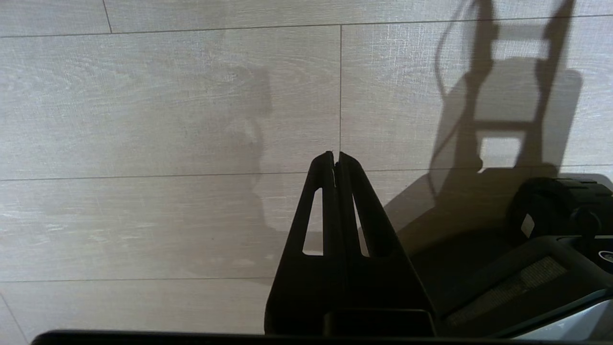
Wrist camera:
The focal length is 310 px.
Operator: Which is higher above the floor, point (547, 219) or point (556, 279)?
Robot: point (556, 279)
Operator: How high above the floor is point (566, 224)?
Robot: 10.8 cm
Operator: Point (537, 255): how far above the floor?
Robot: 18.3 cm
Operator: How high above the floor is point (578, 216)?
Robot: 11.2 cm
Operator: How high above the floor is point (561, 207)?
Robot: 9.0 cm
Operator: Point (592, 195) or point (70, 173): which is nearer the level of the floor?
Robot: point (70, 173)
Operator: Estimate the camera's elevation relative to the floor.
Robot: 42.4 cm
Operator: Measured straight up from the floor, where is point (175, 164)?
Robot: 0.0 cm
